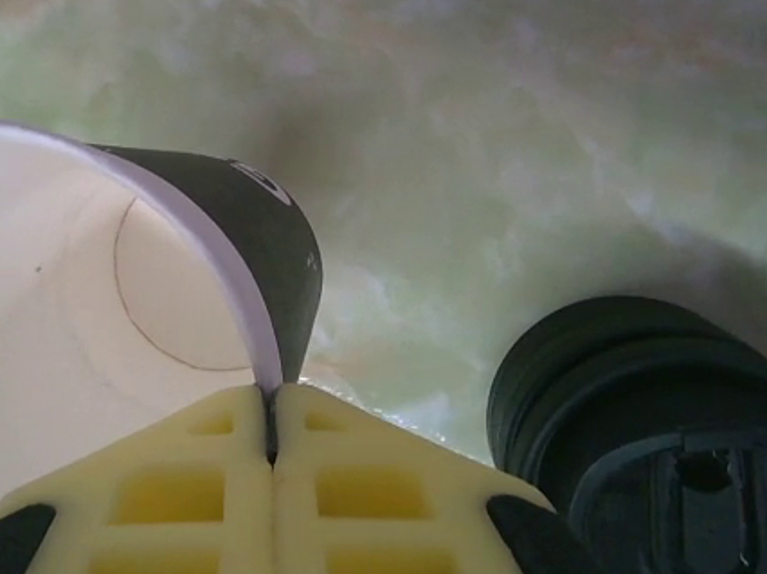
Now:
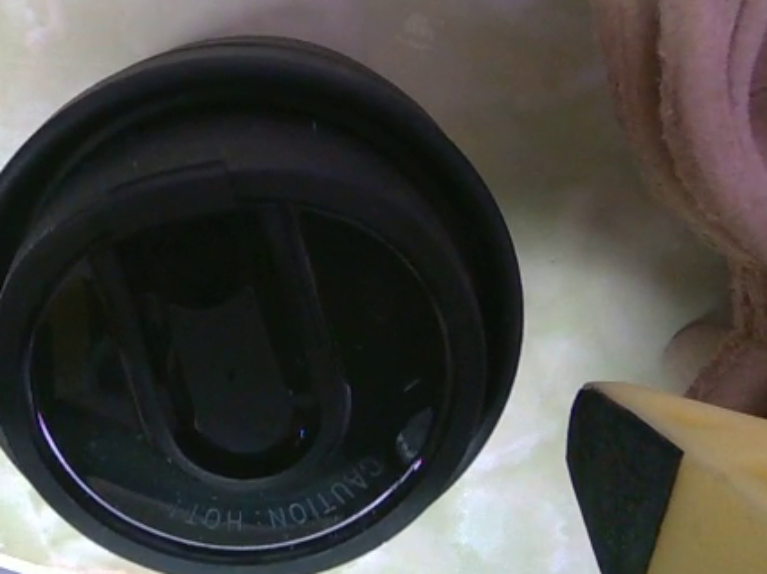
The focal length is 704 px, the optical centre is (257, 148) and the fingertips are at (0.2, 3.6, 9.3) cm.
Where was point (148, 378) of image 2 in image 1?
[663, 526]
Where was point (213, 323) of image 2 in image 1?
[707, 501]
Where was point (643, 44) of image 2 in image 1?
out of view
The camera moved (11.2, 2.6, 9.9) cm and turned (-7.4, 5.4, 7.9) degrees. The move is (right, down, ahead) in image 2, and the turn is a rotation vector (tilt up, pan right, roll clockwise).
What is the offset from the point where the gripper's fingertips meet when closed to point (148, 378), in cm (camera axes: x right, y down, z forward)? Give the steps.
In image 1: (663, 526)
Lens distortion: small
Corrected for the turn = (663, 526) rotated by (7.4, -5.4, -7.9) degrees = (598, 353)
Shift in x = 598 - 148 = 450 px
Pixels from centre = 598 - 257 = 341 px
Depth = (focal length * move right - pixels from centre * move ahead) / shift = (704 * 11.2 - 341 * 9.9) / 450 = (7884.8 - 3375.9) / 450 = 4508.9 / 450 = 10.0 cm
Right of the camera = (x - centre x) * depth / focal length = (148 - 257) * 10.0 / 704 = -1.5 cm
Down from the camera = (y - centre y) * depth / focal length = (378 - 148) * 10.0 / 704 = 3.3 cm
Offset = (right, down, depth) - fingertips = (-1.5, 3.3, 10.0) - (0.2, 3.6, 9.3) = (-1.7, -0.3, 0.7) cm
Between the fingers? maybe
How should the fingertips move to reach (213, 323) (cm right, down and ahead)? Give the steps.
In image 1: (707, 501)
Lens distortion: small
Corrected for the turn = (707, 501) rotated by (7.4, -5.4, -7.9) degrees = (634, 325)
Shift in x = 634 - 213 = 421 px
Pixels from centre = 634 - 257 = 377 px
Depth = (focal length * move right - pixels from centre * move ahead) / shift = (704 * 11.2 - 377 * 9.9) / 421 = (7884.8 - 3732.3) / 421 = 4152.5 / 421 = 9.9 cm
Right of the camera = (x - centre x) * depth / focal length = (213 - 257) * 9.9 / 704 = -0.6 cm
Down from the camera = (y - centre y) * depth / focal length = (323 - 148) * 9.9 / 704 = 2.5 cm
Offset = (right, down, depth) - fingertips = (-0.6, 2.5, 9.9) - (0.2, 3.6, 9.3) = (-0.8, -1.1, 0.6) cm
Between the fingers? maybe
